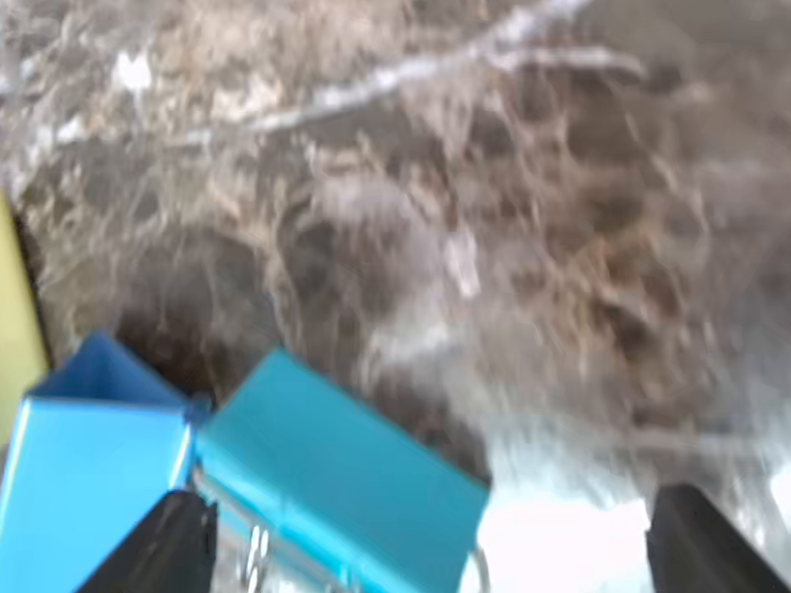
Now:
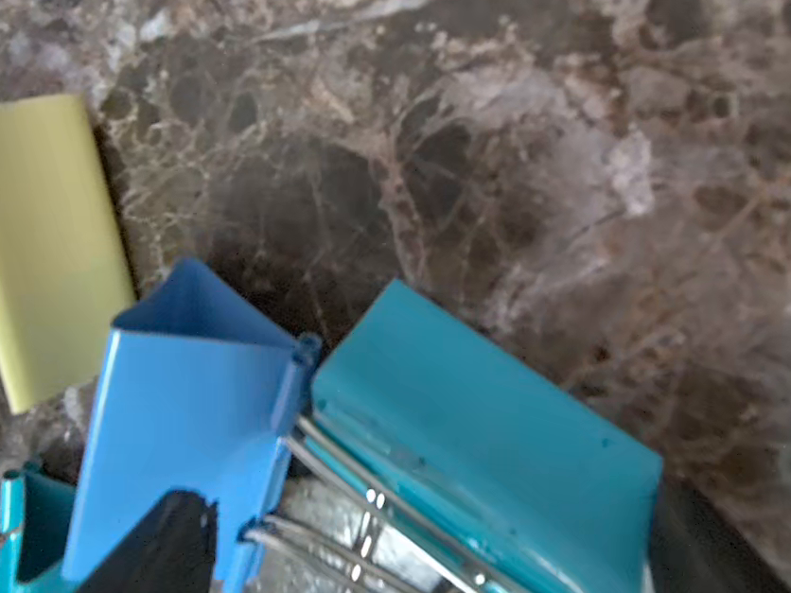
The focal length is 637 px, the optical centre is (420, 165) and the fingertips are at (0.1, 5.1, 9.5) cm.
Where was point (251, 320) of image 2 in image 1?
[152, 385]
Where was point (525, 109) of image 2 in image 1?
[379, 208]
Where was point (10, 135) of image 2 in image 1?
out of view
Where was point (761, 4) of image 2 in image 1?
[550, 132]
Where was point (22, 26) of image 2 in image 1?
out of view
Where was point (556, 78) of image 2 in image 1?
[402, 185]
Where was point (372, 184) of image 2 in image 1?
[256, 268]
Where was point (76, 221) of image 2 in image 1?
out of view
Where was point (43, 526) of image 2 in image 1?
out of view
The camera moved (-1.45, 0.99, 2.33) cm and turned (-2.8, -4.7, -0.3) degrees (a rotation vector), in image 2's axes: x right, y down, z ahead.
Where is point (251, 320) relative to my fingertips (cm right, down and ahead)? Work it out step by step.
Same point in image 1: (152, 385)
Lens distortion: small
Corrected for the turn = (152, 385) rotated by (2.8, 4.7, 0.3) degrees = (214, 344)
Parallax in x = 214 - 251 = -37 px
Pixels from centre = 214 - 420 = -206 px
Depth = (focal length * move right - pixels from centre * move ahead) / parallax = (637 * (-1.45) - (-206) * 2.33) / (-37) = (-923.65 - (-479.98)) / (-37) = -443.67 / (-37) = 12.0 cm
Right of the camera ≈ -3.2 cm
Down from the camera ≈ 2.7 cm
From the fingertips = (right, down, depth) - fingertips = (-3.2, 2.7, 12.0) - (0.1, 5.1, 9.5) = (-3.3, -2.4, 2.5) cm
Between the fingers? no
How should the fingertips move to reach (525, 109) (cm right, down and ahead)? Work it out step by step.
Same point in image 1: (379, 208)
Lens distortion: small
Corrected for the turn = (379, 208) rotated by (2.8, 4.7, 0.3) degrees = (431, 177)
Parallax in x = 431 - 525 = -94 px
Pixels from centre = 431 - 420 = 11 px
Depth = (focal length * move right - pixels from centre * move ahead) / parallax = (637 * (-1.45) - 11 * 2.33) / (-94) = (-923.65 - 25.63) / (-94) = -949.28 / (-94) = 10.1 cm
Right of the camera = (x - centre x) * depth / focal length = (525 - 420) * 10.1 / 637 = 1.7 cm
Down from the camera = (y - centre y) * depth / focal length = (109 - 165) * 10.1 / 637 = -0.9 cm
From the fingertips = (right, down, depth) - fingertips = (1.7, -0.9, 10.1) - (0.1, 5.1, 9.5) = (1.6, -6.0, 0.6) cm
Between the fingers? no
